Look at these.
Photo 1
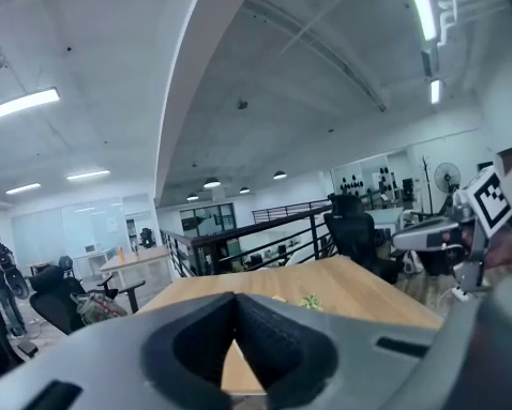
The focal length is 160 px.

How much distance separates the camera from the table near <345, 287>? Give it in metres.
0.64
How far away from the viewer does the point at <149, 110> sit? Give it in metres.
2.73
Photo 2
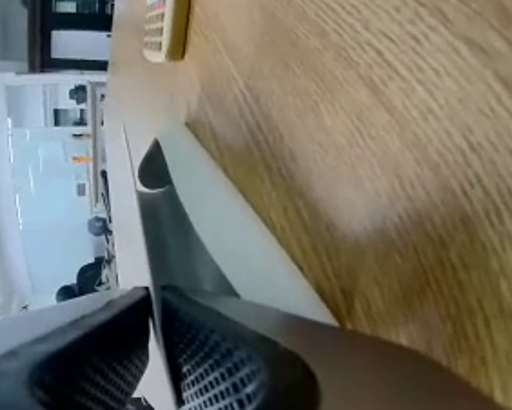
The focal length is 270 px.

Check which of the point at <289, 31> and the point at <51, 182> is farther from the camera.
point at <51, 182>
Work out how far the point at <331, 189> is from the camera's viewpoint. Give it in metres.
0.09
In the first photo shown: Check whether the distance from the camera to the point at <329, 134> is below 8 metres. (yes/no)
Yes
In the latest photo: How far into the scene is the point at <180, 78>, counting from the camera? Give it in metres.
0.18
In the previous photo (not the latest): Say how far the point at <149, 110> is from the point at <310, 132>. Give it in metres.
4.96
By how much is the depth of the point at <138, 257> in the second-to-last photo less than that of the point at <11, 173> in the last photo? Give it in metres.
1.74
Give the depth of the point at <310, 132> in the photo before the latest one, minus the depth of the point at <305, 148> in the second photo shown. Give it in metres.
5.32
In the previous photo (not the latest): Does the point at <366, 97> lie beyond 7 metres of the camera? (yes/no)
No
